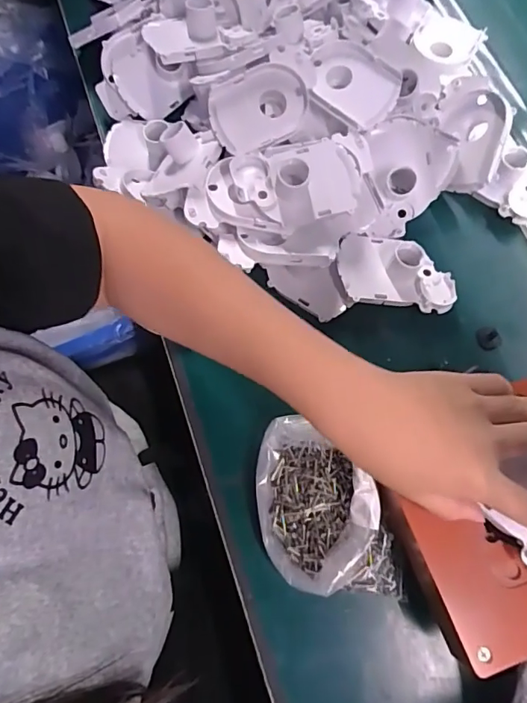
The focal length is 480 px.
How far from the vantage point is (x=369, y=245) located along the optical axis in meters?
0.436

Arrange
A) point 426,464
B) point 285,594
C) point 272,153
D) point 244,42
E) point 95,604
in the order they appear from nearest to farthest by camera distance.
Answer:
point 426,464
point 95,604
point 285,594
point 272,153
point 244,42

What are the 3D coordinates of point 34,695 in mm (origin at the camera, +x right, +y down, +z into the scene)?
(-111, 166, 233)

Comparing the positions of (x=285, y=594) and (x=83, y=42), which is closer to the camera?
(x=285, y=594)

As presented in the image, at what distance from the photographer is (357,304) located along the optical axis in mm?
416

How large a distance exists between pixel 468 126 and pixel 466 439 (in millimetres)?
330

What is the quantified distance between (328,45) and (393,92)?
0.075m

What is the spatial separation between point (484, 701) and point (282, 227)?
1.252 feet

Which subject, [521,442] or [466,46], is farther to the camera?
[466,46]

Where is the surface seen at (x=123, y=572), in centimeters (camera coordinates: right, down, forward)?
(-9.5, 15.0, 32.7)

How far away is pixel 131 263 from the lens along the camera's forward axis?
0.301 metres

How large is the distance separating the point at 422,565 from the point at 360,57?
42.6 centimetres

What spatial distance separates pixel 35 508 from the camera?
0.896 feet

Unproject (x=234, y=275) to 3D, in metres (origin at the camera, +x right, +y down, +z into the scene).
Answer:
(-0.018, -0.048, 0.305)

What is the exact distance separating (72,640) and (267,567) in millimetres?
144

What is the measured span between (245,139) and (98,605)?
37.4 centimetres

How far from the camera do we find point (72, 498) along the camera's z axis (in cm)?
29.7

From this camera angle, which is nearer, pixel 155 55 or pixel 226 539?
pixel 226 539

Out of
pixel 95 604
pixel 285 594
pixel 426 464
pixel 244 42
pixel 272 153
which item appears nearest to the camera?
pixel 426 464

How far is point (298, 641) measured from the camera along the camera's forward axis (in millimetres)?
353

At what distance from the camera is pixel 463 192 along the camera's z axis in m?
0.453

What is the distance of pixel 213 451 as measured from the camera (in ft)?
1.280

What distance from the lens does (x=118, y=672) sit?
0.275m
